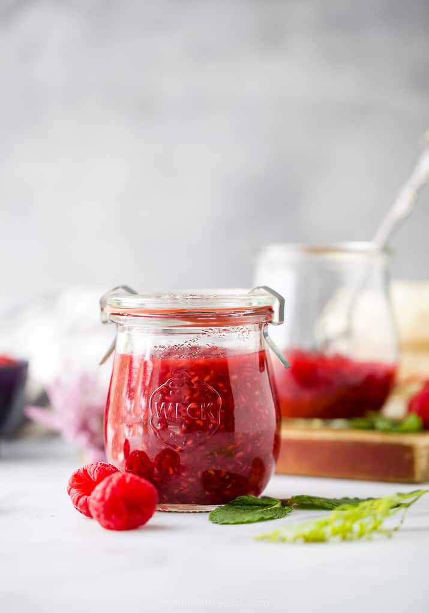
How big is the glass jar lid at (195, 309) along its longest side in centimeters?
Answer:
7.2 cm, roughly.
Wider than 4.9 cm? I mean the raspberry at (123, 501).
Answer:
nope
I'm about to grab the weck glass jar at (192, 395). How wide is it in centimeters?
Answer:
I'd put it at 6.5 cm.
